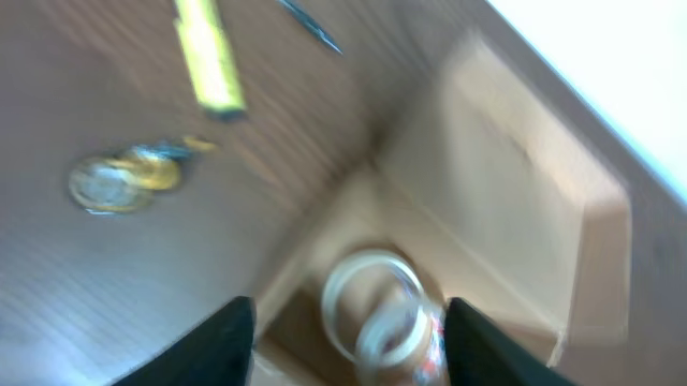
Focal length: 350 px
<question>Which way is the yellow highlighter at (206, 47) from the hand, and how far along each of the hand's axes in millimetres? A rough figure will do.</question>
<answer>119 mm to the left, 54 mm up and 248 mm forward</answer>
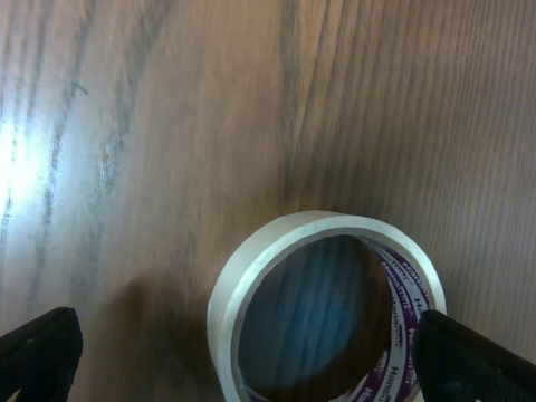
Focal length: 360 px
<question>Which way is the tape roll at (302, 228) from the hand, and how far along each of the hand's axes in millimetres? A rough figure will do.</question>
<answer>21 mm to the right, 9 mm up and 37 mm forward</answer>
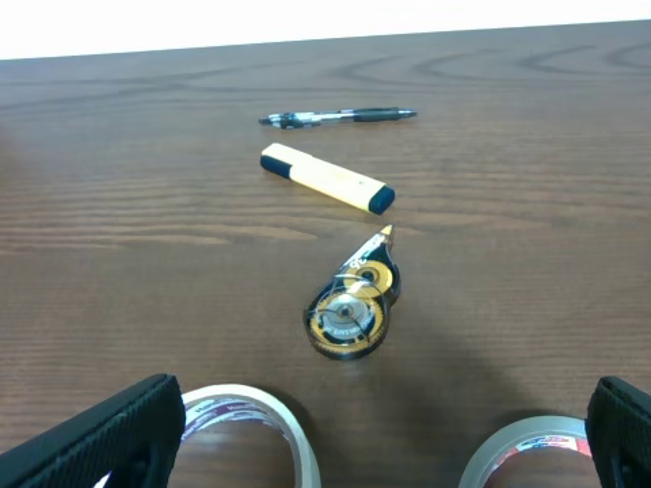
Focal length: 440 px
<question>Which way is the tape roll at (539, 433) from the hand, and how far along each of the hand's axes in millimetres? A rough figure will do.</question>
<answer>73 mm to the right, 94 mm down and 72 mm forward</answer>
